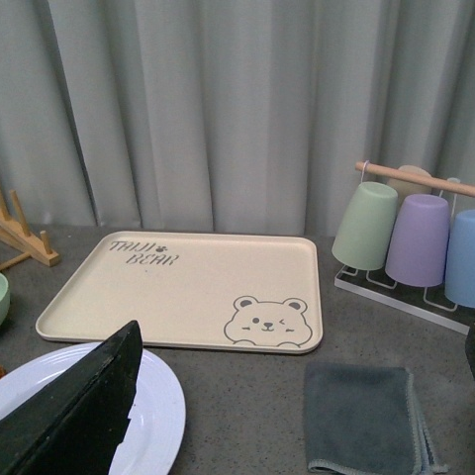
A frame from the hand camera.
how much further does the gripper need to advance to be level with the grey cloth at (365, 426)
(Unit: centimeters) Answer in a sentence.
Along where the gripper points, the separation between its tips and the grey cloth at (365, 426) is 17.3 cm.
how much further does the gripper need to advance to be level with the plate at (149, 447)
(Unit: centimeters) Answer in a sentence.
Along where the gripper points, the separation between its tips and the plate at (149, 447) is 14.0 cm.
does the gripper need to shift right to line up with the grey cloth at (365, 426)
Yes.
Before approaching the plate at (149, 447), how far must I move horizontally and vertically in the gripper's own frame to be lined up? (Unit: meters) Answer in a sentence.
In the gripper's frame, pointing the fingers straight at the plate at (149, 447) calls for a shift of 0.113 m to the left and 0.272 m down.
